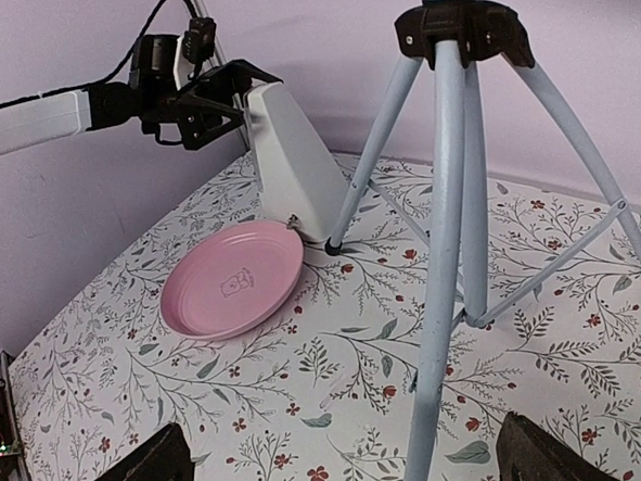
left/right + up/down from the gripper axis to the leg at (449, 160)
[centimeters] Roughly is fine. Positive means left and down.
(-4, -6)
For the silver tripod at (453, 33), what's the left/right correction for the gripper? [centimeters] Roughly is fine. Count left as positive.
-5
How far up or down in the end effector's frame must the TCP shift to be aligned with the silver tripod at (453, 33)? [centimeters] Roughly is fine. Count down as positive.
-12
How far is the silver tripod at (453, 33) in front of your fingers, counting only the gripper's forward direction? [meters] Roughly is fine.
0.09
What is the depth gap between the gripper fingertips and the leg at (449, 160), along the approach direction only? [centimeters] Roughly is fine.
8
